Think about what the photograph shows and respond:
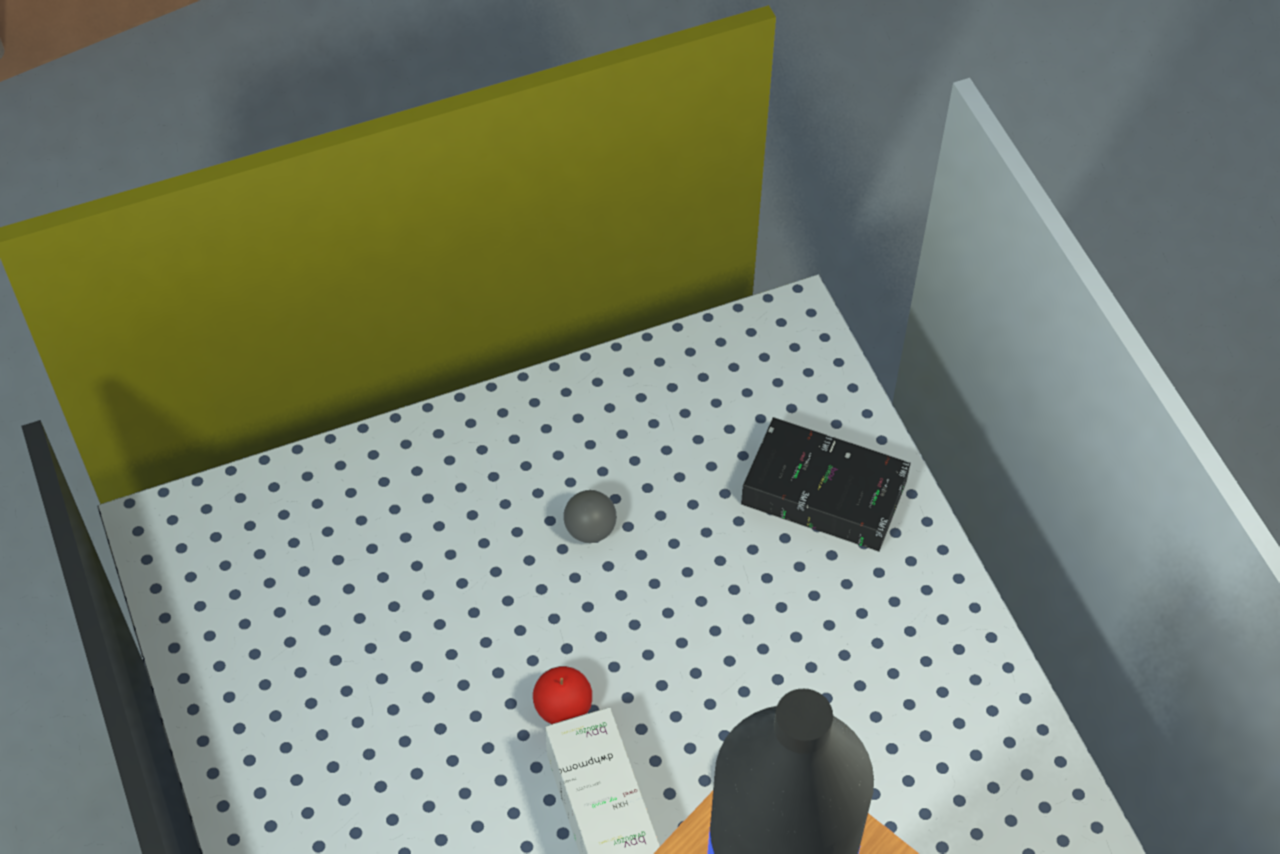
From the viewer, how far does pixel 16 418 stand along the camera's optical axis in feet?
9.925

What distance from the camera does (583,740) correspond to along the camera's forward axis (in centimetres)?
200.4

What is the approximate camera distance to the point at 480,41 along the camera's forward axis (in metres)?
3.448

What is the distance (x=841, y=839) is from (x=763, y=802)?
50mm

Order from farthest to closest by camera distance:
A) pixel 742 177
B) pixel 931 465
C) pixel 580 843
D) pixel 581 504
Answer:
1. pixel 931 465
2. pixel 742 177
3. pixel 581 504
4. pixel 580 843

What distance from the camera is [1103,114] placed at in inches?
132.50

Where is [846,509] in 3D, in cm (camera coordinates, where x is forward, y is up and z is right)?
(218.5, -8.7, 21.8)

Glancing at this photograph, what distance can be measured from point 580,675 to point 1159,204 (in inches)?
62.96

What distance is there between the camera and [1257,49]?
11.310 ft

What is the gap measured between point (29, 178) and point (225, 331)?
1.069 m

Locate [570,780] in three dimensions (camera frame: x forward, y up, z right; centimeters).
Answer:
(198.1, -33.9, -6.7)

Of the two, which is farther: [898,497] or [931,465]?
[931,465]

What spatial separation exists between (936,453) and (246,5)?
153.7 centimetres

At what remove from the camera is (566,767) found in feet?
6.524

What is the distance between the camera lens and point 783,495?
2.194m

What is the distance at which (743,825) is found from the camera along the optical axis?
1118mm

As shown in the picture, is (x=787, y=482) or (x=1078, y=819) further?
(x=787, y=482)

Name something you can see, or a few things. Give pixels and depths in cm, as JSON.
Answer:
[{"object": "box", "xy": [825, 483], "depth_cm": 220.3}, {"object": "ball", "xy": [590, 516], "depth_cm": 216.5}]
